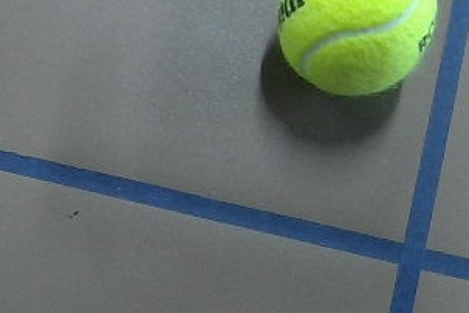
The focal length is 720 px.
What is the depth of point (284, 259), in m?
0.338
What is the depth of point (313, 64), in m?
0.306
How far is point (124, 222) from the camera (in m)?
0.344
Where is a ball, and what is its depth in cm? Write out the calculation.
Location: (359, 0)
Edge pixels: (279, 15), (435, 15)
Apparent size = 435 − 279 = 156 px
Real size ≈ 6.3 cm
Depth = focal length × real size ÷ apparent size = 720 × 6.3 ÷ 156 = 29.1 cm
